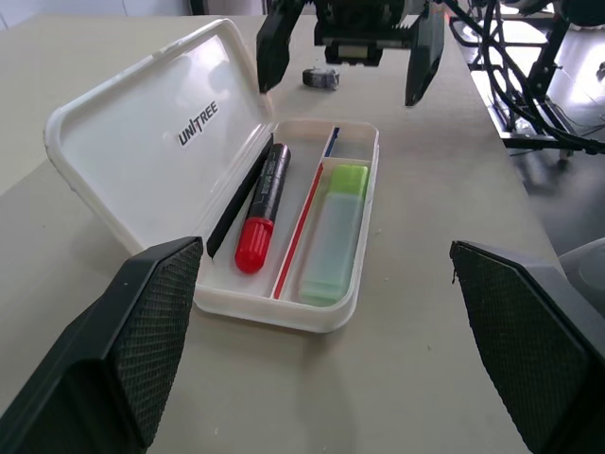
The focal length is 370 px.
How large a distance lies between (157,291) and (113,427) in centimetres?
2.4

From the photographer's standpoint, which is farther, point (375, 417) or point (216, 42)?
point (216, 42)

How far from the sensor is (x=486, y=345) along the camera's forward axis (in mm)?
83

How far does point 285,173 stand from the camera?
27.5 cm

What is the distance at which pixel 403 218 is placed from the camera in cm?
25.4

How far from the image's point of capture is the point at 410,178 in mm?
285

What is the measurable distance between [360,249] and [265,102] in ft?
0.52

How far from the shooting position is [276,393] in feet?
0.56

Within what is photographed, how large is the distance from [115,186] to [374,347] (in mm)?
146

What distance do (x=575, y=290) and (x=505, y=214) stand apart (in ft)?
0.67

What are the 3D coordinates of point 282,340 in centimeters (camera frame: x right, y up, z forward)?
(-0.9, -5.7, 19.2)

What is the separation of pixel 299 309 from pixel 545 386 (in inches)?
4.91

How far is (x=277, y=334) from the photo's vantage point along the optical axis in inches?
7.67

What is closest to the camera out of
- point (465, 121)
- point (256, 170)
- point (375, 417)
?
point (375, 417)

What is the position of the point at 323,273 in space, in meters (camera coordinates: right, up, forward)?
(0.013, -0.025, 0.212)

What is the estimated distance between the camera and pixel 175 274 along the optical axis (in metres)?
0.08

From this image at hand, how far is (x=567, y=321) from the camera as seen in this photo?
6.1 cm

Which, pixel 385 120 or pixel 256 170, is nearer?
pixel 256 170

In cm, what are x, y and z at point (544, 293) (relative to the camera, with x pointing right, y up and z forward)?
(4.4, -1.2, 6.6)

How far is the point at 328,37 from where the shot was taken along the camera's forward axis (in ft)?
0.81

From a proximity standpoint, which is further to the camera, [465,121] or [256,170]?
[465,121]

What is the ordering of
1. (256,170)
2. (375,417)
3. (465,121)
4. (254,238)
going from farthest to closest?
(465,121) → (256,170) → (254,238) → (375,417)

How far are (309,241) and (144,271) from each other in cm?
16.6
